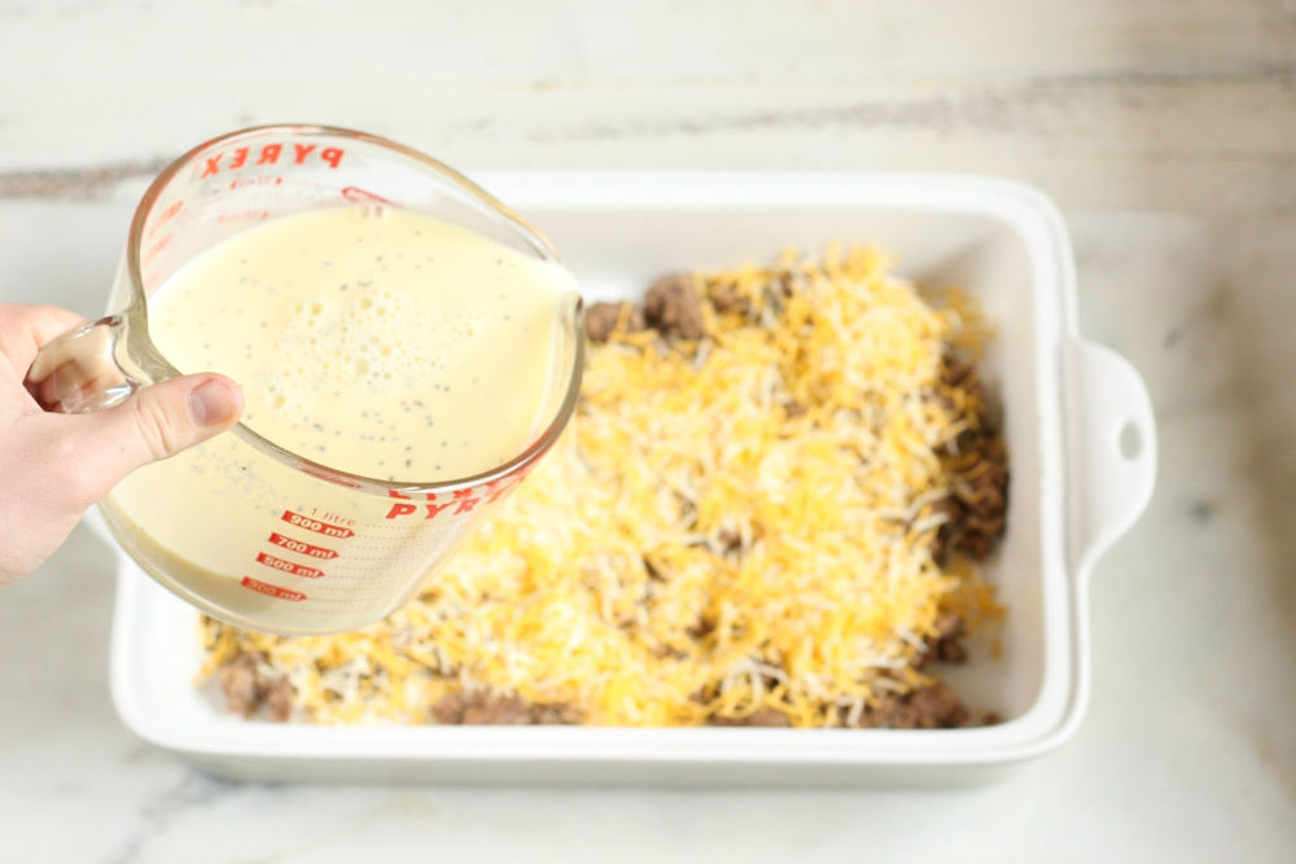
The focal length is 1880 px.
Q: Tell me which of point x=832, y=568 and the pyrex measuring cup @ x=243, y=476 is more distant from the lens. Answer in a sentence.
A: I'd go with point x=832, y=568.
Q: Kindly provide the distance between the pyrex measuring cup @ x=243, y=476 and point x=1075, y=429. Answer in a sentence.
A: I'd say 31.3 centimetres.
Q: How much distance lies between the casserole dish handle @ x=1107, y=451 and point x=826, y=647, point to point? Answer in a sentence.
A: It comes to 12.3 centimetres.
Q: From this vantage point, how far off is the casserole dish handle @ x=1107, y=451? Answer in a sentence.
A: It's about 67.3 centimetres away.
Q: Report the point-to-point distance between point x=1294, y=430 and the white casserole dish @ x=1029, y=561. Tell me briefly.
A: Close to 15.7 centimetres.
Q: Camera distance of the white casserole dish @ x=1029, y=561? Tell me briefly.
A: Depth: 68.2 centimetres.
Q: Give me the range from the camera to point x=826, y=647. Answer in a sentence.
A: Its depth is about 67.5 centimetres.
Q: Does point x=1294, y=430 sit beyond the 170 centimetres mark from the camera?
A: no
